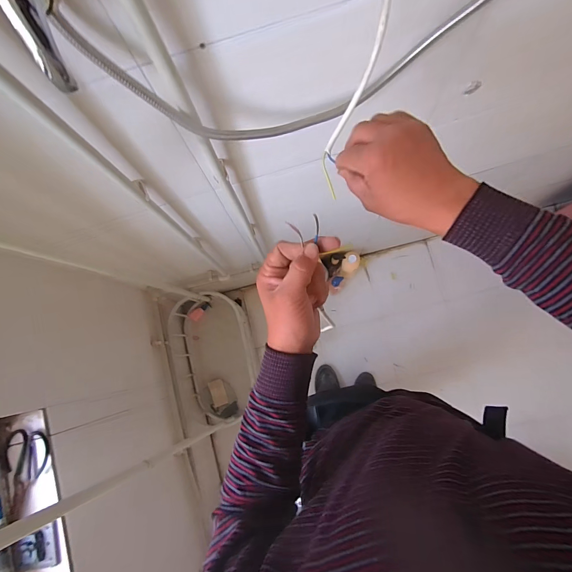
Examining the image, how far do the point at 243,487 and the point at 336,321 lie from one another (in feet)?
3.93

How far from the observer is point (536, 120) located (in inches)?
42.61

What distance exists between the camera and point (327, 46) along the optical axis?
0.45 meters

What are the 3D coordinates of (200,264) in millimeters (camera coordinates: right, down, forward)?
(-295, -63, 1116)

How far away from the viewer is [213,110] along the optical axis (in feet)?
1.66

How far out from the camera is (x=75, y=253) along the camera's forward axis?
30.66 inches

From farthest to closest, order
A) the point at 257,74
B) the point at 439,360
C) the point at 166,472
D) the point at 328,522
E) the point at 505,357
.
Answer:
the point at 439,360, the point at 505,357, the point at 166,472, the point at 257,74, the point at 328,522

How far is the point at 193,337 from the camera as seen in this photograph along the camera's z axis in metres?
1.48

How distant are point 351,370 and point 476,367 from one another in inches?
20.20

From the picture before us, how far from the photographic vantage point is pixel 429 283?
1.52m

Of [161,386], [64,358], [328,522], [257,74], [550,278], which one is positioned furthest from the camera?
[161,386]

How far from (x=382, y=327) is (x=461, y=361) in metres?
0.35

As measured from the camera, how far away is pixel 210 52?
43.4 cm

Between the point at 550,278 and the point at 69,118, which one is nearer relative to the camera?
the point at 550,278

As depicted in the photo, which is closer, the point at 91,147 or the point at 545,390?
the point at 91,147

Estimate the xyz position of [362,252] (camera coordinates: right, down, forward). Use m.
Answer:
(0.342, -0.137, 1.492)

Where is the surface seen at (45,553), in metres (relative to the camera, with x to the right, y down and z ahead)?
(-0.475, 0.529, 0.570)

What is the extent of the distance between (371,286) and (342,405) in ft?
3.37

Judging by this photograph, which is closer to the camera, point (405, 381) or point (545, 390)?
point (545, 390)

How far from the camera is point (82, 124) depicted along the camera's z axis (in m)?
0.46

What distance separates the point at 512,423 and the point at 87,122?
1.54 metres

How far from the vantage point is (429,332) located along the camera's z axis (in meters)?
1.44

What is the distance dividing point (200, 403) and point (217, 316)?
1.339 ft
